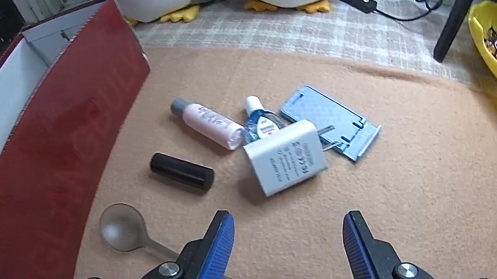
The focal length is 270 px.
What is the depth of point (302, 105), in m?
0.23
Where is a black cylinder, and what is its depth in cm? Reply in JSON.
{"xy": [191, 174], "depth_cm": 18.9}
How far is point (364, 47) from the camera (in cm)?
26.8
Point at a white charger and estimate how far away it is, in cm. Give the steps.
Pixel: (289, 156)
Edge pixels: (254, 172), (321, 142)
Size in the image = √((321 - 254)² + (172 - 142)²) = 73 px
Actual size ≈ 4.7 cm
Depth = focal length · actual size / size in the image = 270 · 4.7 / 73 = 17.4 cm
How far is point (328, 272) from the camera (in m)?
0.16
